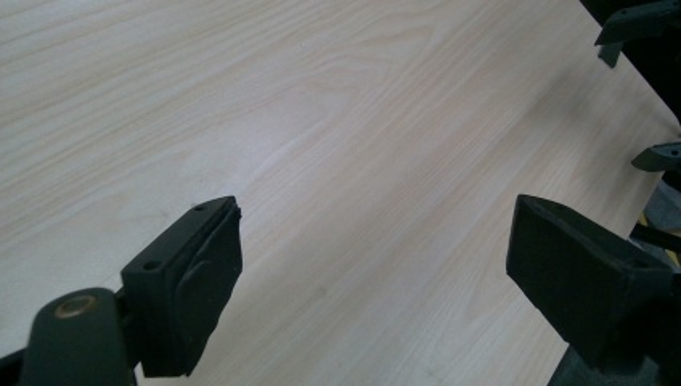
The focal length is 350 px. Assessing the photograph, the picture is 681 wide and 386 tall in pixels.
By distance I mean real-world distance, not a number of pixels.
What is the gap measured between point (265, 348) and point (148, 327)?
5.22 inches

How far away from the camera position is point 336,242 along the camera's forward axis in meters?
0.210

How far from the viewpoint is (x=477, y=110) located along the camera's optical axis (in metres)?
0.269

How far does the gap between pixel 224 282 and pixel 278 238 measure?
11.5cm

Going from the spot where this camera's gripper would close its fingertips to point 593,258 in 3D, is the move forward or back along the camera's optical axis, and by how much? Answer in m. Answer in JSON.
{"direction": "back", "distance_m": 0.045}

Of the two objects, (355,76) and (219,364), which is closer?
(219,364)

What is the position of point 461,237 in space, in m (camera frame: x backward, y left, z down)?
(-0.238, -0.083, 0.030)

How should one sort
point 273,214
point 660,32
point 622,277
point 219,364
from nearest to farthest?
point 622,277 → point 219,364 → point 273,214 → point 660,32

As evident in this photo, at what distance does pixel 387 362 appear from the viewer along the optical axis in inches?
7.98

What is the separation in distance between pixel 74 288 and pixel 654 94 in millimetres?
497

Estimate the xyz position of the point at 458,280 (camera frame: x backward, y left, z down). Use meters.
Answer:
(-0.229, -0.078, 0.057)

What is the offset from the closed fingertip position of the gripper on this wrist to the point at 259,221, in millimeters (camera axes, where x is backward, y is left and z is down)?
(-86, 56, 8)

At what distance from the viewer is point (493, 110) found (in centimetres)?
27.4

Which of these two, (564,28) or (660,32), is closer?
(660,32)

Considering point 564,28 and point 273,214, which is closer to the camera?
point 273,214

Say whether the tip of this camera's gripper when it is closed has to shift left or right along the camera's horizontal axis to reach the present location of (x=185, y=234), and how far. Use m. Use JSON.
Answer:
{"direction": "left", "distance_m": 0.043}

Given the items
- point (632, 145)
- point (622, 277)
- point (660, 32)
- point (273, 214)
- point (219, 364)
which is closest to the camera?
point (622, 277)

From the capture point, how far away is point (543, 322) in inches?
9.52

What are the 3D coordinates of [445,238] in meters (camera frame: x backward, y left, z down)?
(-0.233, -0.070, 0.030)

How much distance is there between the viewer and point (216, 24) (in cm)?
21.9

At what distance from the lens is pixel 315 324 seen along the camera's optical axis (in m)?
0.196

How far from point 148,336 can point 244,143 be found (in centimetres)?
15.3

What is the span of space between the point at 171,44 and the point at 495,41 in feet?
0.825

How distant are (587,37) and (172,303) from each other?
0.419 m

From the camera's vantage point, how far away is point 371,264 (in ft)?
0.701

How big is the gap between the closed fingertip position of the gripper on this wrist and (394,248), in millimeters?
113

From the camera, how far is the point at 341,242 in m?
0.211
